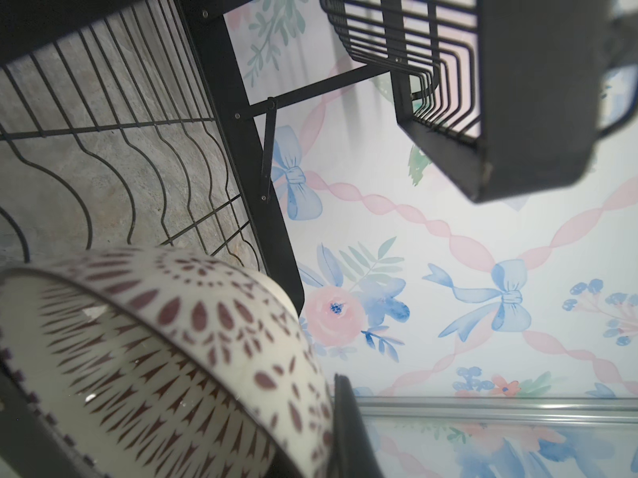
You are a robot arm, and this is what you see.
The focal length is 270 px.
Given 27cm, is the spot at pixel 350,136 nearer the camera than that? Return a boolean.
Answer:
false
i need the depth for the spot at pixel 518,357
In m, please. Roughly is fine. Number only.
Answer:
0.50
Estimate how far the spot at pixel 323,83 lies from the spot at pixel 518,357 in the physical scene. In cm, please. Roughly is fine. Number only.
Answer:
56
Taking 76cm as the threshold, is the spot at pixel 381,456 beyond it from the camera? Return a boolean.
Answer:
false
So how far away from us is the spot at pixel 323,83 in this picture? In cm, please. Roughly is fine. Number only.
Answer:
28
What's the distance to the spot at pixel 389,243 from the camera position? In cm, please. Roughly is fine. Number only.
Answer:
45
